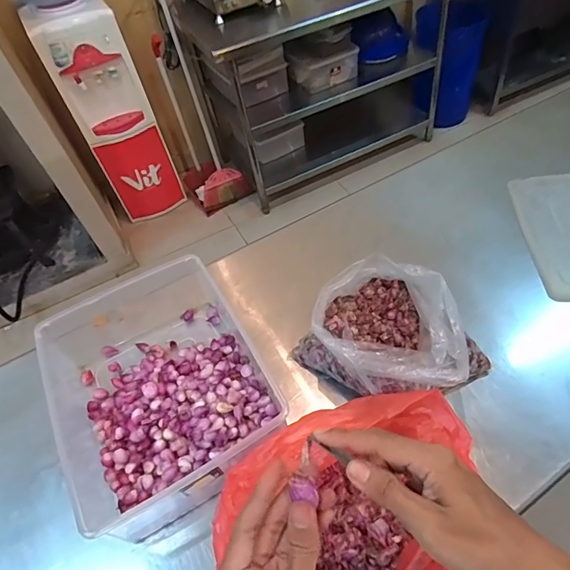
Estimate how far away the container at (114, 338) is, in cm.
70.5
